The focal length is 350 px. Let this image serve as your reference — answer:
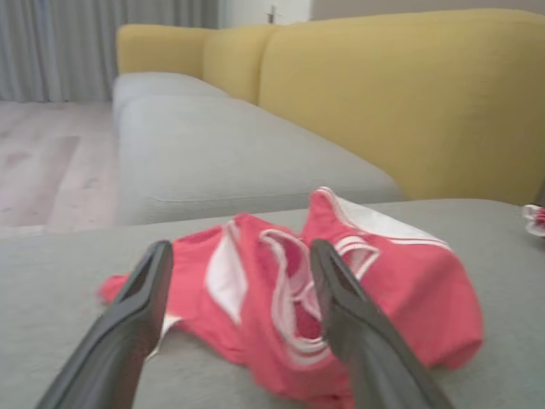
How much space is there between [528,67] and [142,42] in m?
2.45

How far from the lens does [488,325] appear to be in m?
0.29

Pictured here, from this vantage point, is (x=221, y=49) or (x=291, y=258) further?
(x=221, y=49)

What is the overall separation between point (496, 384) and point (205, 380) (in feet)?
0.62

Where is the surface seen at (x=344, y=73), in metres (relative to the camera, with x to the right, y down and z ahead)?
(0.200, -0.367, 1.029)

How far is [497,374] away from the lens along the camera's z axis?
0.24m

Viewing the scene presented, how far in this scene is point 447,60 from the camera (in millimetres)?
724

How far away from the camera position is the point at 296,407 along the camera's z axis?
0.648ft

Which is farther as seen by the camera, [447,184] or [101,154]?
[101,154]

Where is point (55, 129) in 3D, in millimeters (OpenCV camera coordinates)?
(-1441, -504, 2223)

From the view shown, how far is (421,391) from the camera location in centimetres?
6.2

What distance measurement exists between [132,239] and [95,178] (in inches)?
52.69

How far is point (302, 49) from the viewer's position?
1.26 m

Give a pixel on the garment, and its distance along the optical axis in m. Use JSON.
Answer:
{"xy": [404, 294], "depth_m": 0.204}

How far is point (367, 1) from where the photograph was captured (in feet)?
4.65

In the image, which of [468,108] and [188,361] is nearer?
[188,361]

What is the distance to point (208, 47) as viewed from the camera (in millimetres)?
2458

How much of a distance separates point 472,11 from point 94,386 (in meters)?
0.92
